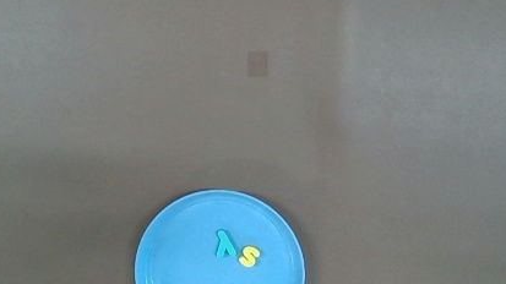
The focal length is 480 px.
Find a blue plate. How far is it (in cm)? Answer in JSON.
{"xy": [178, 262], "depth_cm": 56.8}
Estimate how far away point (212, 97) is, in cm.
56.1
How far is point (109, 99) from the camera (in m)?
0.57
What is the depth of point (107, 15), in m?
0.56
